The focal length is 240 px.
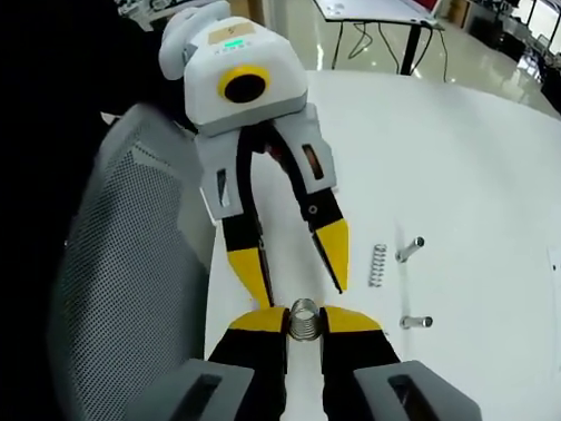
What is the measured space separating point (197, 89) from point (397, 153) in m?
0.327

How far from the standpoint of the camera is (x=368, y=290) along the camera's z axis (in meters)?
0.249

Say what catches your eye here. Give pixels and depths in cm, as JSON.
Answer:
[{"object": "spring", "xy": [306, 315], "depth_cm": 11.7}]

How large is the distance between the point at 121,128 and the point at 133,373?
0.269 meters

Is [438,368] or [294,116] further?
[438,368]

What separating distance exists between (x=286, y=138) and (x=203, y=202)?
0.730ft

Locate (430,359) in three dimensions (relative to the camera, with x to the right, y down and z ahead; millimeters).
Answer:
(171, 177, 194)

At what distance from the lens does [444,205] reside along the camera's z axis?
28.2 centimetres

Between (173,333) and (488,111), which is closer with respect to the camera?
(173,333)

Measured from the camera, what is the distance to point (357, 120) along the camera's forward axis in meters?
0.374

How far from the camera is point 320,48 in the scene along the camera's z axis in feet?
6.282

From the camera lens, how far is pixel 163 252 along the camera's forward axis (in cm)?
26.0

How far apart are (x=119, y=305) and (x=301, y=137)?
240 millimetres

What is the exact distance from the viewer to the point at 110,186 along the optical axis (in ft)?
0.662

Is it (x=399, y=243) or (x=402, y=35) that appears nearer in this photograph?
(x=399, y=243)

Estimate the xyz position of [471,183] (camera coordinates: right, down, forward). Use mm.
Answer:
(311, -44, 292)

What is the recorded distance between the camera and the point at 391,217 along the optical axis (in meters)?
0.286

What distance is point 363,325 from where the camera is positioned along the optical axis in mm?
82
